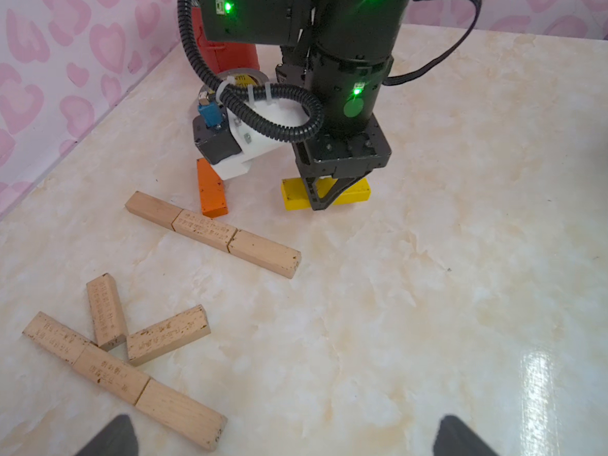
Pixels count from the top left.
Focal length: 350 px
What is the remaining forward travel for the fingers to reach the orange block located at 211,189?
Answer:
33.5 cm
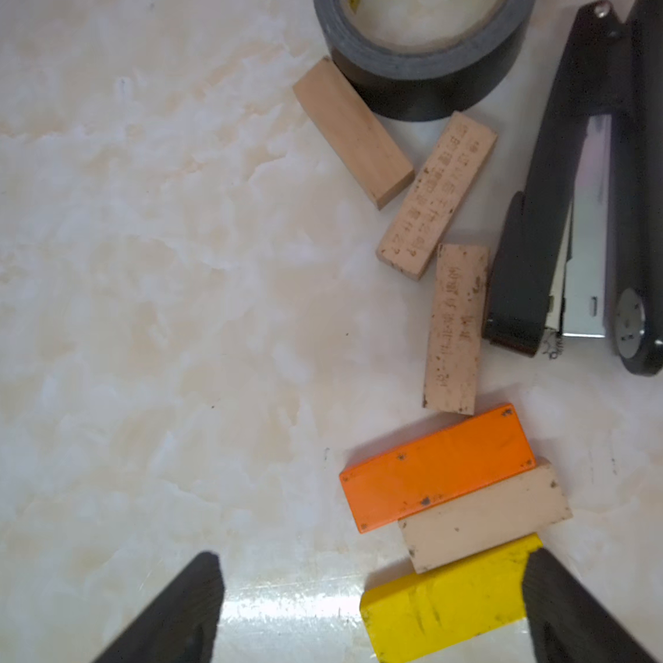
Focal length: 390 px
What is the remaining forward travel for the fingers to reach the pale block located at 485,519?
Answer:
6.8 cm
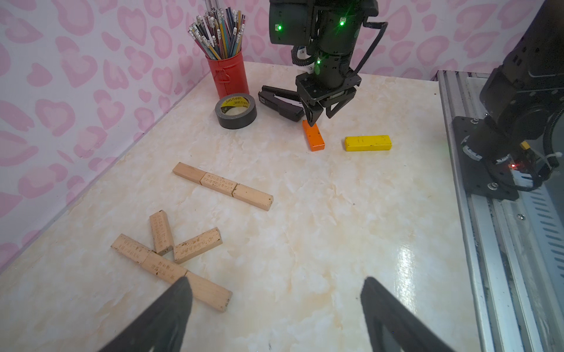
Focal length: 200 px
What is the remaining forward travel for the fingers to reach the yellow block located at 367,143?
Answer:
33.2 cm
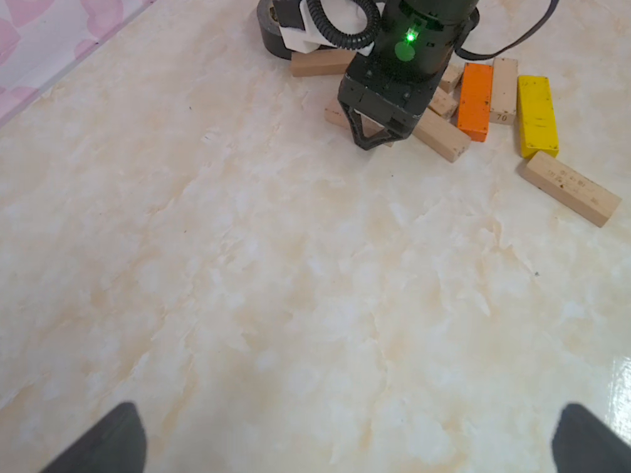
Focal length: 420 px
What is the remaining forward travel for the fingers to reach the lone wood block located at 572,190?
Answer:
25.3 cm
